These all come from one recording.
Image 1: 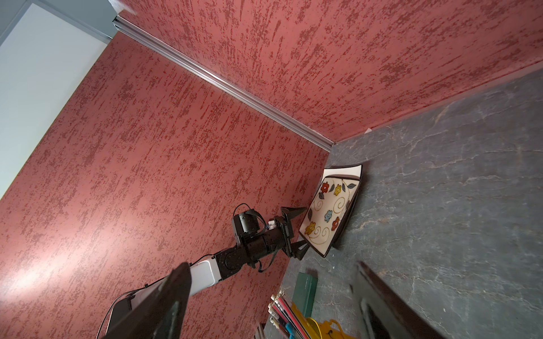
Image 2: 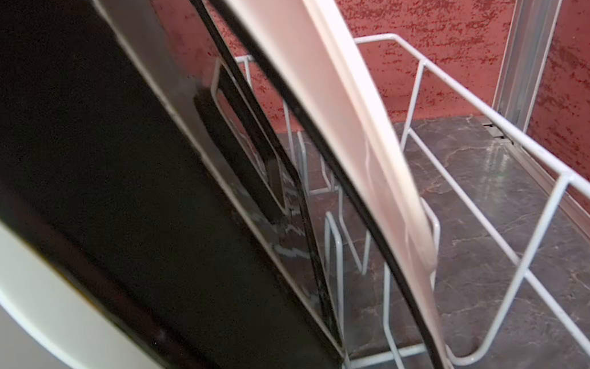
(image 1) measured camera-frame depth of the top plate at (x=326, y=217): 57.3 cm.
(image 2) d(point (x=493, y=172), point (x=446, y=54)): 16.2 cm.
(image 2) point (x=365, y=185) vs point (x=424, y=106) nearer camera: Point (x=365, y=185).
